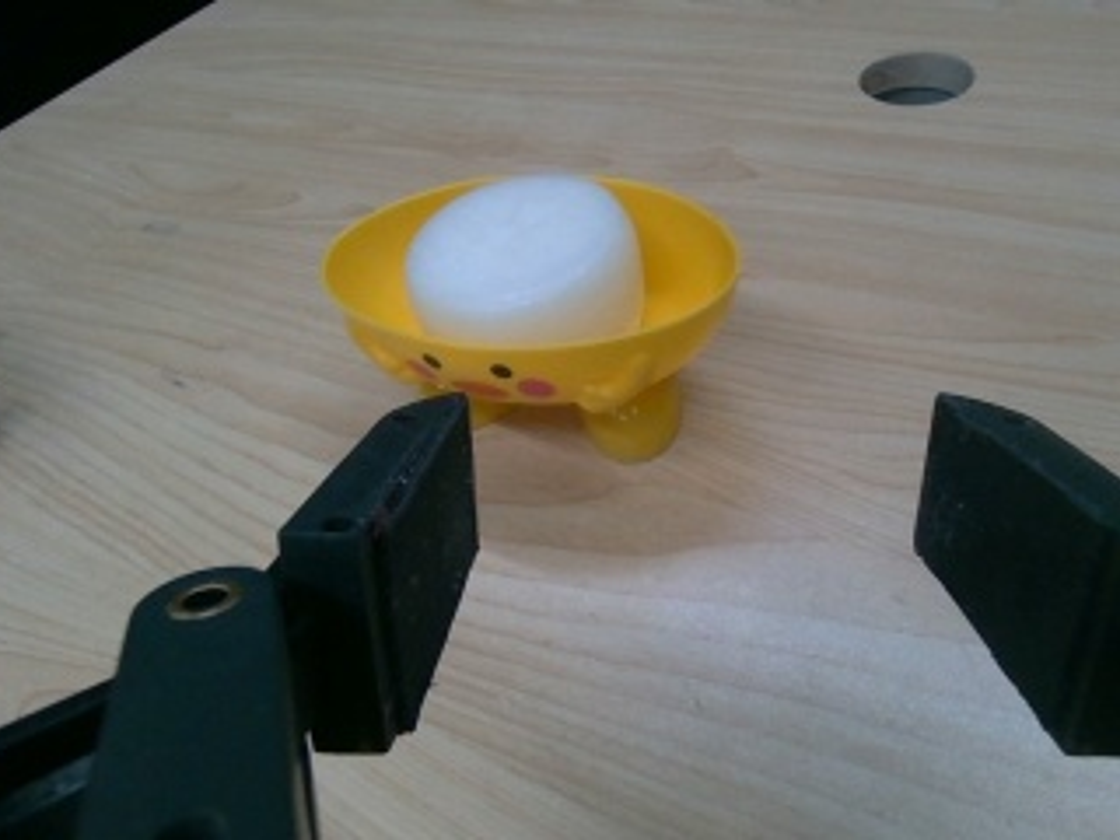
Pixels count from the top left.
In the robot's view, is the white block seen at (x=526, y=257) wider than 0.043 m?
Yes

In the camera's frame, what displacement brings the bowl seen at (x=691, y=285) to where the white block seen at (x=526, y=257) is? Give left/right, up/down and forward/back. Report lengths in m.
0.044 m left, then 0.004 m up, then 0.021 m back

